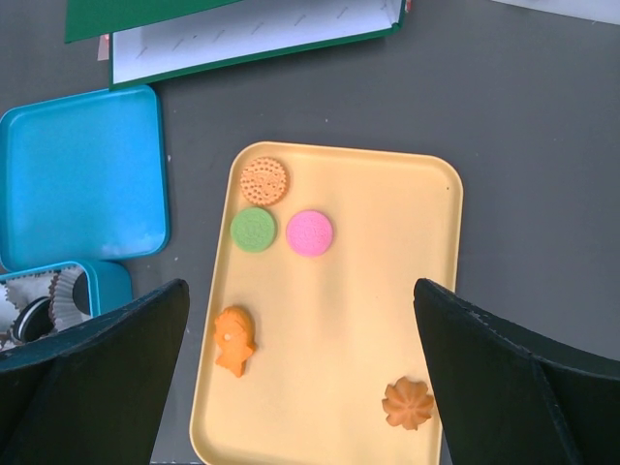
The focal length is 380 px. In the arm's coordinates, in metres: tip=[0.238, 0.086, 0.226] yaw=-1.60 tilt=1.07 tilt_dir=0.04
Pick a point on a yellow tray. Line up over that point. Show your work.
Yellow tray: pixel (336, 331)
Where the gripper would land: (333, 300)
Gap right in the image: about 0.002 m
Gap up in the image: about -0.029 m
Image right, in the arm's axes = (cos(yaw), sin(yaw)) = (cos(-1.60), sin(-1.60)) = (-0.029, -1.000)
Image up, in the arm's axes = (-sin(yaw), cos(yaw)) = (1.000, -0.029)
Move = gap right * image right + gap up * image up = 0.002 * (-0.029, -1.000) + (-0.029) * (1.000, -0.029) = (-0.029, -0.001) m
Goal = tip + move = (0.238, 0.086) + (-0.029, -0.001) = (0.209, 0.085) m
Length of the move = sqrt((-0.029)^2 + (-0.001)^2) = 0.029 m
Already lined up (within 0.02 m)? 0.029 >= 0.02, so no
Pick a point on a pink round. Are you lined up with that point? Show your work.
Pink round: pixel (308, 228)
Where the gripper would land: (333, 300)
Gap right in the image: about -0.023 m
Gap up in the image: about 0.067 m
Image right, in the arm's axes = (cos(yaw), sin(yaw)) = (cos(-1.60), sin(-1.60)) = (-0.029, -1.000)
Image up, in the arm's axes = (-sin(yaw), cos(yaw)) = (1.000, -0.029)
Move = gap right * image right + gap up * image up = -0.023 * (-0.029, -1.000) + 0.067 * (1.000, -0.029) = (0.068, 0.021) m
Goal = tip + move = (0.238, 0.086) + (0.068, 0.021) = (0.306, 0.107) m
Length of the move = sqrt(0.068^2 + 0.021^2) = 0.071 m
Lined up (within 0.02 m)? 0.071 >= 0.02, so no
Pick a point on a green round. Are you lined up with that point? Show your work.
Green round: pixel (253, 227)
Where the gripper would land: (333, 300)
Gap right in the image: about -0.077 m
Gap up in the image: about 0.069 m
Image right, in the arm's axes = (cos(yaw), sin(yaw)) = (cos(-1.60), sin(-1.60)) = (-0.029, -1.000)
Image up, in the arm's axes = (-sin(yaw), cos(yaw)) = (1.000, -0.029)
Move = gap right * image right + gap up * image up = -0.077 * (-0.029, -1.000) + 0.069 * (1.000, -0.029) = (0.071, 0.075) m
Goal = tip + move = (0.238, 0.086) + (0.071, 0.075) = (0.309, 0.161) m
Length of the move = sqrt(0.071^2 + 0.075^2) = 0.103 m
Lined up (within 0.02 m)? 0.103 >= 0.02, so no
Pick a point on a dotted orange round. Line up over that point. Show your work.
Dotted orange round: pixel (263, 176)
Where the gripper would land: (333, 300)
Gap right in the image: about -0.066 m
Gap up in the image: about 0.117 m
Image right, in the arm's axes = (cos(yaw), sin(yaw)) = (cos(-1.60), sin(-1.60)) = (-0.029, -1.000)
Image up, in the arm's axes = (-sin(yaw), cos(yaw)) = (1.000, -0.029)
Move = gap right * image right + gap up * image up = -0.066 * (-0.029, -1.000) + 0.117 * (1.000, -0.029) = (0.119, 0.063) m
Goal = tip + move = (0.238, 0.086) + (0.119, 0.063) = (0.357, 0.149) m
Length of the move = sqrt(0.119^2 + 0.063^2) = 0.135 m
Already lined up (within 0.02 m)? 0.135 >= 0.02, so no
